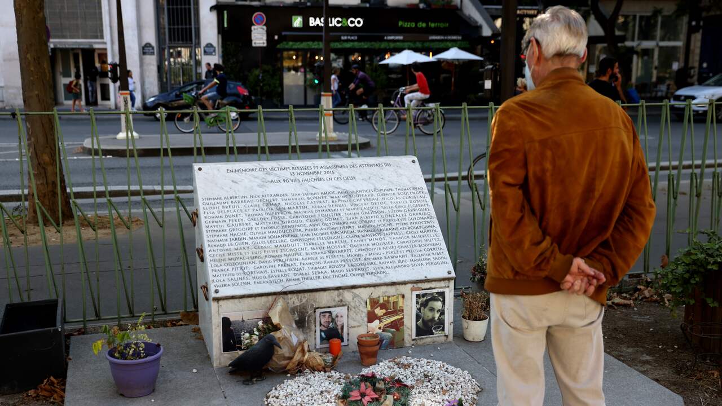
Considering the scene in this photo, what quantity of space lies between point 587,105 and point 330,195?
2.43 m

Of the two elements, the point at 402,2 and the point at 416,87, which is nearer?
the point at 416,87

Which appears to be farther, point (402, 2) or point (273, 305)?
point (402, 2)

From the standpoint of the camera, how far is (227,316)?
4.19 m

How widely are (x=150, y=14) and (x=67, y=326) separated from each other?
25.3 m

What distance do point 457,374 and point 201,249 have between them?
6.00 feet

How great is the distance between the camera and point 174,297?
5836 millimetres

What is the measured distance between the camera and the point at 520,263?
2.51 m

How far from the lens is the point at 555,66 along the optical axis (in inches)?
102

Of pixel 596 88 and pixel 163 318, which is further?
pixel 596 88

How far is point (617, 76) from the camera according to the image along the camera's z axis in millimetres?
8180

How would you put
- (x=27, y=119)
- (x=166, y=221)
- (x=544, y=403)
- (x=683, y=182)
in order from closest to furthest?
(x=544, y=403), (x=27, y=119), (x=166, y=221), (x=683, y=182)

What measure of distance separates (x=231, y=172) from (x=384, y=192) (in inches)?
42.1

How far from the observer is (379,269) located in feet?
14.8

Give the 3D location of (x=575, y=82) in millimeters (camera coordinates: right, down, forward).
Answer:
(808, -456, 2572)

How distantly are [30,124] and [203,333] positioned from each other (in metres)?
3.78

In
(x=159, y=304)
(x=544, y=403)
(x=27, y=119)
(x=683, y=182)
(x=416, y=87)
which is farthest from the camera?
(x=416, y=87)

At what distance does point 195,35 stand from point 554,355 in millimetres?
27966

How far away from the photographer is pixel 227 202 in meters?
4.50

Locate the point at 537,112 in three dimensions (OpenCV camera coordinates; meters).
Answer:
(0.64, -0.33, 2.49)

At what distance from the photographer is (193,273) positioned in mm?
6699

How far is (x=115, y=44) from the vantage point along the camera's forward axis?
27.9 metres

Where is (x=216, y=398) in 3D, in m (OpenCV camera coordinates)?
(-0.83, 1.12, 3.90)
